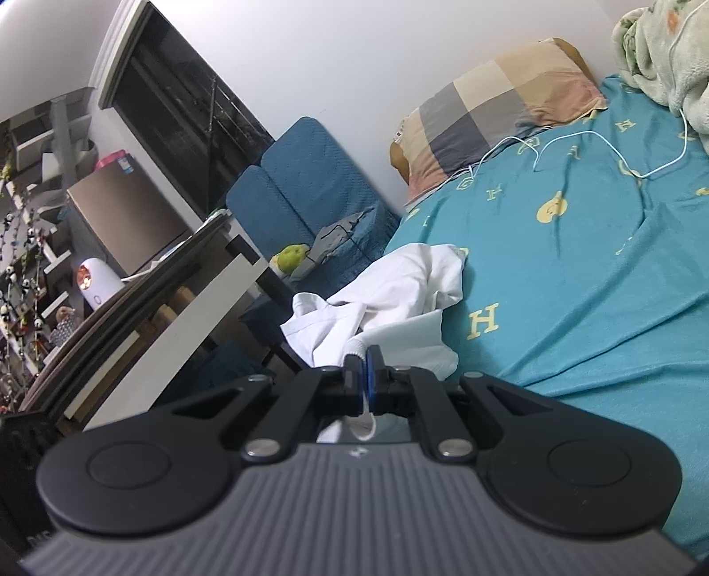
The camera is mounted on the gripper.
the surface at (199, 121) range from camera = 1.63m
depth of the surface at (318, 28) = 1.09m
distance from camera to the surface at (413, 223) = 0.86m
